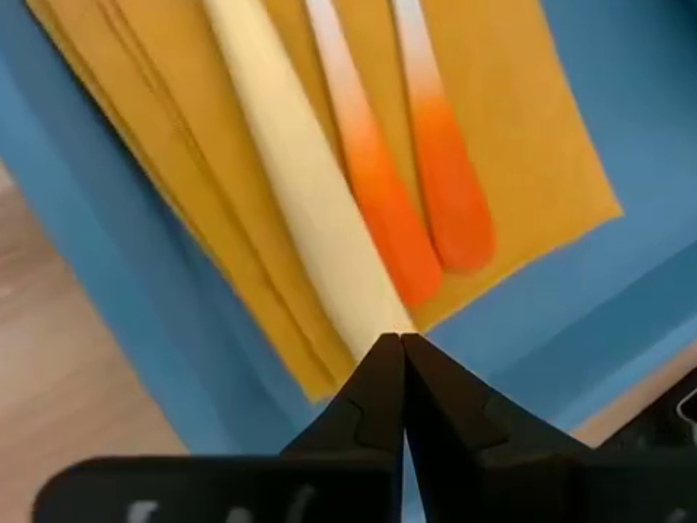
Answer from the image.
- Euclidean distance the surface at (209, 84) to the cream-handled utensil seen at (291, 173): 2.9 centimetres.
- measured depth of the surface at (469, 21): 13.7 centimetres.
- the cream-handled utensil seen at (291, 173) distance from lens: 11.7 centimetres.
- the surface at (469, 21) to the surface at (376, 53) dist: 3.2 centimetres.
